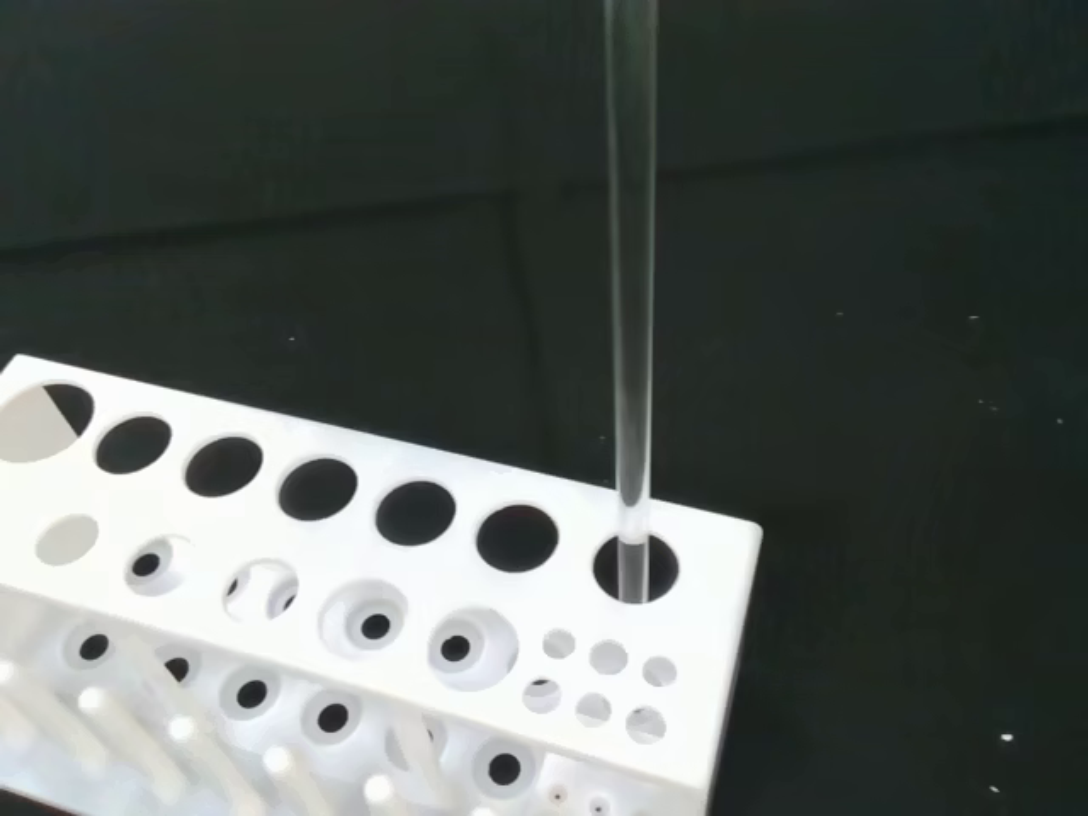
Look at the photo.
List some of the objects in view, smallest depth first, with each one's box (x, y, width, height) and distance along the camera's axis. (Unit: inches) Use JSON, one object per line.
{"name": "clear glass rod", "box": [604, 0, 54, 604], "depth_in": 6.4}
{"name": "white test tube rack", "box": [0, 357, 762, 459], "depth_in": 10.2}

